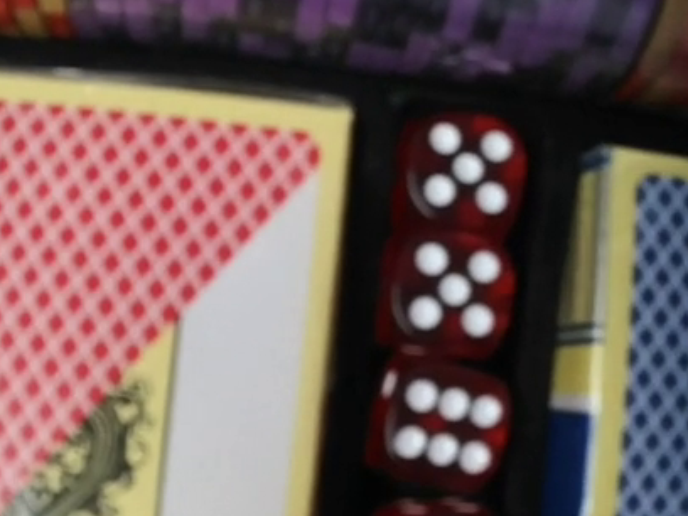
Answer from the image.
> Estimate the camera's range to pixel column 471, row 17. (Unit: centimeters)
9.9 centimetres
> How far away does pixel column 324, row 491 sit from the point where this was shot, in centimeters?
11.0 centimetres
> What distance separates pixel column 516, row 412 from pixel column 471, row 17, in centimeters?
5.2 centimetres
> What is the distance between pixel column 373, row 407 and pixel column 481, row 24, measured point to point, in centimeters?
5.0 centimetres
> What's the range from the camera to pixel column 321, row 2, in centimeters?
9.8 centimetres
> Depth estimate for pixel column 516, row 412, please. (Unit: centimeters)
11.4 centimetres
